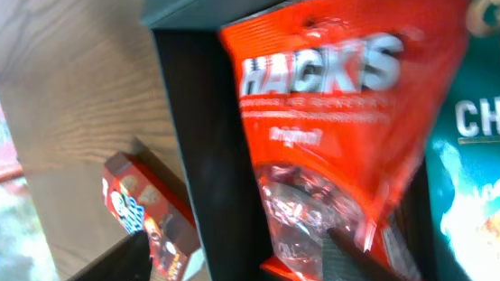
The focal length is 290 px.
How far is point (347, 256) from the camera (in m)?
0.074
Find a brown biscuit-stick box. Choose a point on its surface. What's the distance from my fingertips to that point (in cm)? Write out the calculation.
Where the fingertips would meet: pixel (231, 251), depth ≈ 9.5 cm
Brown biscuit-stick box: pixel (147, 209), depth ≈ 28.9 cm
Ahead = object depth - fingertip depth = 28.9 - 9.5 = 19.4 cm
Right of the fingertips ≈ -8.3 cm
Down from the fingertips ≈ 2.9 cm
Straight-line distance = sqrt(ahead^2 + right^2 + down^2) = sqrt(19.4^2 + (-8.3)^2 + 2.9^2) = 21.3 cm
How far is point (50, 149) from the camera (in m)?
0.538
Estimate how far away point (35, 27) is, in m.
0.450
